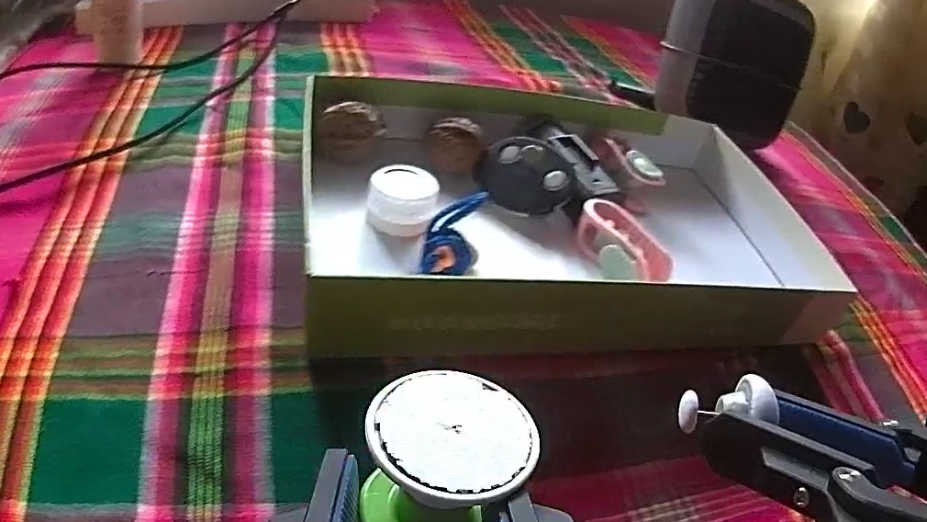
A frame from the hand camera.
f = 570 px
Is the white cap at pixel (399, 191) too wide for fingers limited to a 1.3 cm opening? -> yep
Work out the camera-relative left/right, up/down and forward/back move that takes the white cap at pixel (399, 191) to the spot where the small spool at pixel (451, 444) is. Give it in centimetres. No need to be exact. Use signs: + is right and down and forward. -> [1, 7, -12]
